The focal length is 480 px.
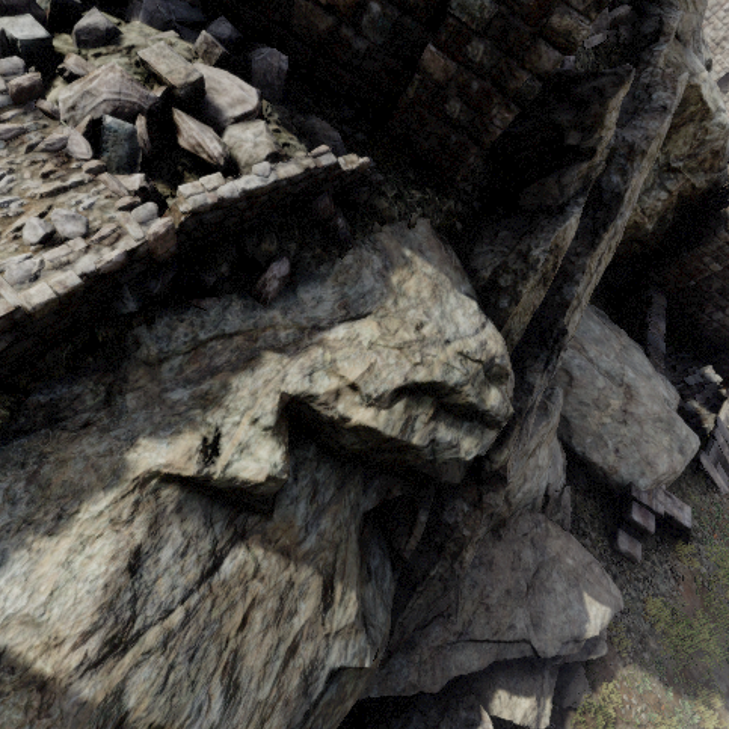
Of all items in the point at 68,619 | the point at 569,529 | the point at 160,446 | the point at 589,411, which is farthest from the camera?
the point at 589,411

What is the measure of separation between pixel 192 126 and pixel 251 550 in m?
4.16

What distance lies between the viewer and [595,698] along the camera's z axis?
12.0m

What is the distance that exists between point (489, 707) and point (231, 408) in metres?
8.57

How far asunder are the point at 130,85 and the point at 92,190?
1.21m

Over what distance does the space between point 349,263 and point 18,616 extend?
459cm

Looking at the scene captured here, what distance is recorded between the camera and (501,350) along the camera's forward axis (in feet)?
21.6

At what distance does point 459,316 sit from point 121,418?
422 centimetres

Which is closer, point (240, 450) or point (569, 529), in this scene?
point (240, 450)

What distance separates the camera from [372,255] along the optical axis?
20.0 ft

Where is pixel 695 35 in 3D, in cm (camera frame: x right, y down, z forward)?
(1001, -1006, 1594)

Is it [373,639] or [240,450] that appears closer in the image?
[240,450]

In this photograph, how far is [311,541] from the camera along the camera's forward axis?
5.17 metres

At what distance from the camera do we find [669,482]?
15.8 metres

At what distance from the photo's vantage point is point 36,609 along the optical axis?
3137 millimetres

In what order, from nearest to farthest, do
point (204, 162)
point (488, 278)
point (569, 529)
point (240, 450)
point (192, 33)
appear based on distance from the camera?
1. point (240, 450)
2. point (204, 162)
3. point (192, 33)
4. point (488, 278)
5. point (569, 529)

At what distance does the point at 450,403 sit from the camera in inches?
239

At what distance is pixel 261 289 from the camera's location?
4.96 meters

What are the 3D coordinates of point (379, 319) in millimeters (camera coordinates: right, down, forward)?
(152, -527, 5716)

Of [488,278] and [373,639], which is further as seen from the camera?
[488,278]

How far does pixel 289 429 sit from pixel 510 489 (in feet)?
21.3

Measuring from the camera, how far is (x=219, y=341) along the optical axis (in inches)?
185

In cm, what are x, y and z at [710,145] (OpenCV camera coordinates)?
(1067, -681, 1626)
